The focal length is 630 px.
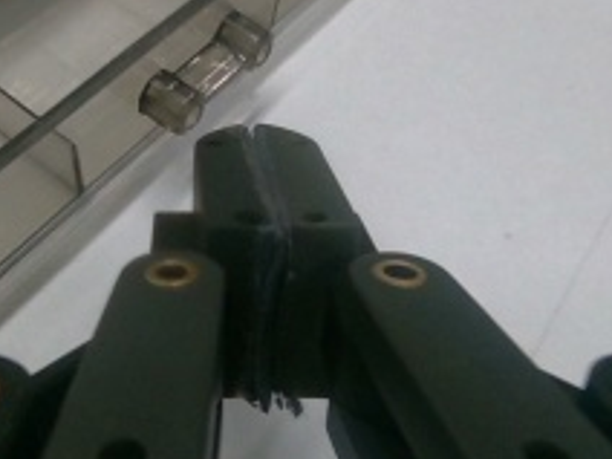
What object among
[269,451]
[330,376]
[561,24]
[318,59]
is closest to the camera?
[330,376]

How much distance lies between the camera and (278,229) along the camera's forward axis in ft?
0.26

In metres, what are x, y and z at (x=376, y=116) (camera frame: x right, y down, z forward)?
(0.016, -0.027, 0.159)

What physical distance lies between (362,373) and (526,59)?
0.13 meters

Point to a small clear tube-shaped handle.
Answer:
(206,70)

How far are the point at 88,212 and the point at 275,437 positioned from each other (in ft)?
0.20

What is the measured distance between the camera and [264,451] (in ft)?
0.36

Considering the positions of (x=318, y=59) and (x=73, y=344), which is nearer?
(x=73, y=344)

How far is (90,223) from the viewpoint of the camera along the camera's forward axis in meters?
0.13

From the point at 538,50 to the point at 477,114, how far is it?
0.107ft

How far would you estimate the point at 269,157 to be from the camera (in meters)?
0.10

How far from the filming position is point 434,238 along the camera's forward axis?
0.14m

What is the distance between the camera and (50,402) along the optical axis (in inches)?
2.43

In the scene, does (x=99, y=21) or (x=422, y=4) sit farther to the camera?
(x=422, y=4)

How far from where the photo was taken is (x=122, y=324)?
0.210ft

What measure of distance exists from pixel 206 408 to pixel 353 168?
100 millimetres

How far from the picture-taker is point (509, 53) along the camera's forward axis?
179 mm

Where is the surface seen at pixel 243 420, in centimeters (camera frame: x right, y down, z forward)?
(-1.2, 3.5, 11.3)
